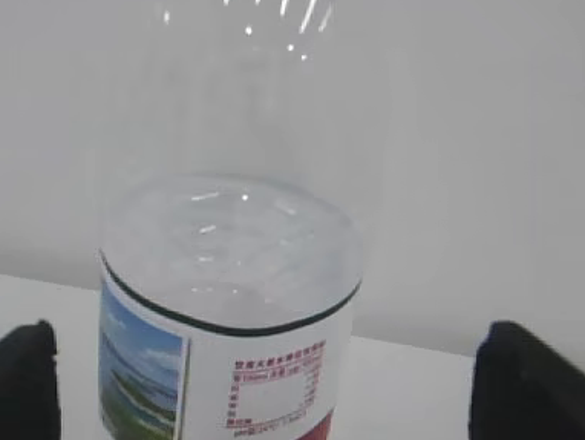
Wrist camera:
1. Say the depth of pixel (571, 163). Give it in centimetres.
about 29.7 cm
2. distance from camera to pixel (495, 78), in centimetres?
about 27.9 cm
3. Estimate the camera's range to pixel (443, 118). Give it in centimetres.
about 28.9 cm
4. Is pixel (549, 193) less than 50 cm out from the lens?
yes
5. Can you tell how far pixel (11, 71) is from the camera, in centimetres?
about 30.0 cm
